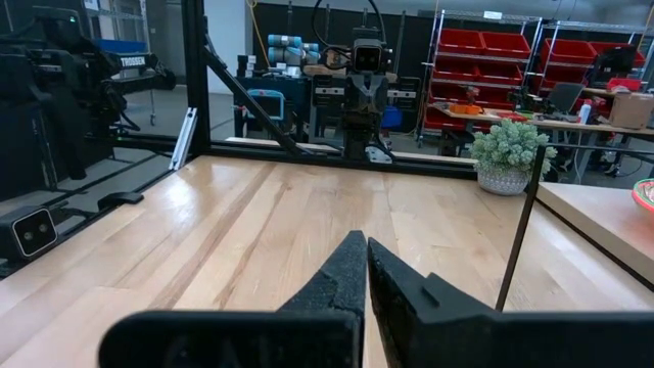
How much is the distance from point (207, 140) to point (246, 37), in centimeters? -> 399.0 cm
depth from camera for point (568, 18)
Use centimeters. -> 360.2 cm
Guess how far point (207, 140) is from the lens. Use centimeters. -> 76.3 cm
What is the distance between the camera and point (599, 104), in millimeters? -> 2843 mm
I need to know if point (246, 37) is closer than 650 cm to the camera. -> Yes
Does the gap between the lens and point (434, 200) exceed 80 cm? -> No
